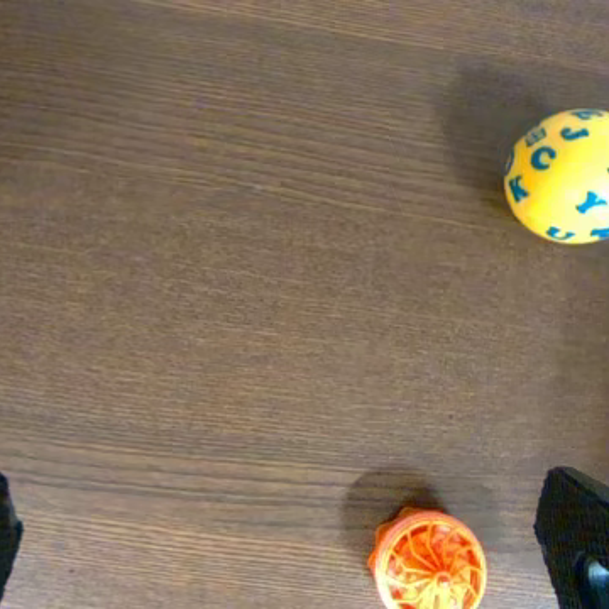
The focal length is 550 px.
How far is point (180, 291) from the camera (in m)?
0.290
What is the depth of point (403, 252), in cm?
30.0
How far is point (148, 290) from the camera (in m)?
0.289
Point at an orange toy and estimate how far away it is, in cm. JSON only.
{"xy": [428, 565], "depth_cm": 24.8}
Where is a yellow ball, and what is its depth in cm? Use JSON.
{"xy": [579, 171], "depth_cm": 24.6}
